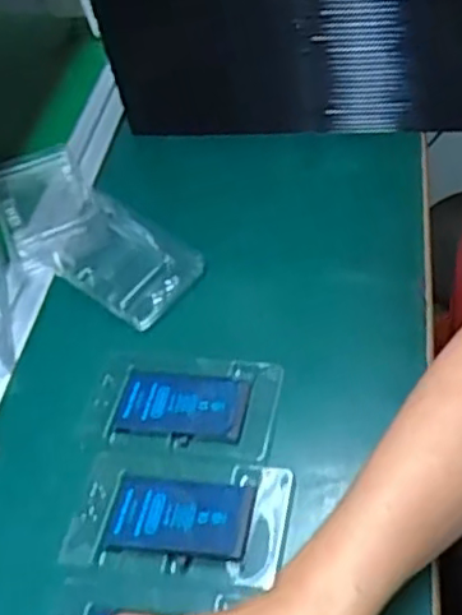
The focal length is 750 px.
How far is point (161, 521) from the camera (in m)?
0.445
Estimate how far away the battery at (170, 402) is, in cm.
50.9
